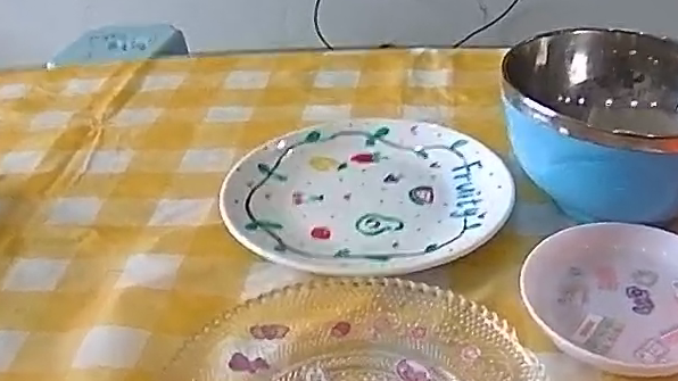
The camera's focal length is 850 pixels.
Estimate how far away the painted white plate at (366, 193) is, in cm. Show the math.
Actual span: about 14.9 cm
Opposite edges: (218, 198), (515, 198)
Span in pixels = 515 - 218 = 297 px
Depth = focal length * actual span / span in pixels = 850 * 14.9 / 297 = 42.6 cm
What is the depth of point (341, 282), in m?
0.378
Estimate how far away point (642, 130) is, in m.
0.404
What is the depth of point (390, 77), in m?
0.560
